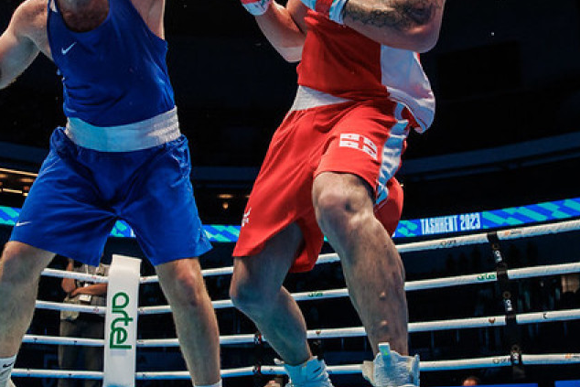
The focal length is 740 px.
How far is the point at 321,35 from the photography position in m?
2.14

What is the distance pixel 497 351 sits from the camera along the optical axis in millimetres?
11967

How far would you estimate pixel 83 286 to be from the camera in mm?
6245

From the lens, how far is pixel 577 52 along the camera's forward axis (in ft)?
53.1

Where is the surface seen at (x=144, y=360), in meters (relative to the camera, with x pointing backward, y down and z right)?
(-14.69, 3.21, -2.81)

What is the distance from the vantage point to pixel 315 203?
5.95 ft

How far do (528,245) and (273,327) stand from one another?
47.9 feet

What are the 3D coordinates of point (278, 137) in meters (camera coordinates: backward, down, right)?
(-2.17, -0.17, -0.03)

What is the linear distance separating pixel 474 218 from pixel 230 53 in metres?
7.60

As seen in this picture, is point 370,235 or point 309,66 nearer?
point 370,235

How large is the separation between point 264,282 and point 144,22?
109 cm

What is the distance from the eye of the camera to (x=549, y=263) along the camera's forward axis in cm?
1577

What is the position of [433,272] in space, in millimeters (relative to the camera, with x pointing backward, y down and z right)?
(-16951, 1785, 3278)

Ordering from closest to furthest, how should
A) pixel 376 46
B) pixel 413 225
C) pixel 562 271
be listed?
pixel 376 46 → pixel 562 271 → pixel 413 225

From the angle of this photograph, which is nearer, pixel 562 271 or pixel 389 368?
pixel 389 368

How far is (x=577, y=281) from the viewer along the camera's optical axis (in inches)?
593

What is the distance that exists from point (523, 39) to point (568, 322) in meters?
7.44

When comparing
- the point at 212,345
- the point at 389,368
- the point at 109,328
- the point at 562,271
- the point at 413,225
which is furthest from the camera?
the point at 413,225

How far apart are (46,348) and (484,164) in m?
10.2

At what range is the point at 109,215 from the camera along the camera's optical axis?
272 cm

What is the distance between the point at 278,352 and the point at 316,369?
0.14 meters

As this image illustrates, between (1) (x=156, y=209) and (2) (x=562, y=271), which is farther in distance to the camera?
(2) (x=562, y=271)

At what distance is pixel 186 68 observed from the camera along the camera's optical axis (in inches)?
748
